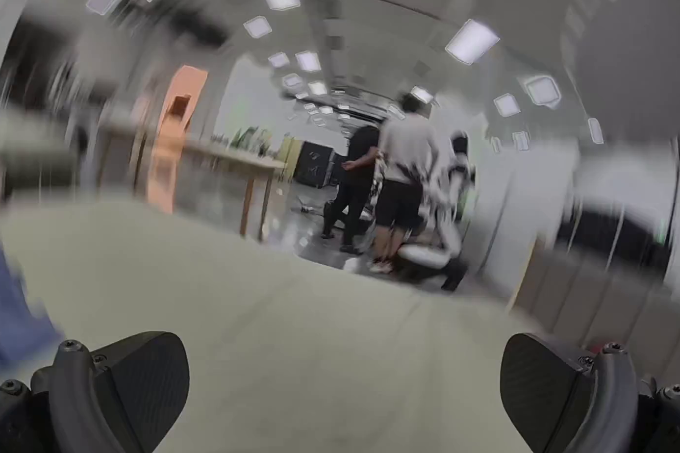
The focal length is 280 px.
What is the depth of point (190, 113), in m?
6.586
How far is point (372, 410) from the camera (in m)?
0.399
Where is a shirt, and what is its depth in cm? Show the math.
Position in the image: (407, 141)
Opposite edges: (382, 153), (438, 144)
Span in pixels = sqrt((438 - 382)**2 + (153 - 144)**2) = 57 px
Real span ~ 54.3 cm
Depth = focal length * real span / span in pixels = 280 * 54.3 / 57 = 266.7 cm
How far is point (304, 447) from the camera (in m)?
0.294
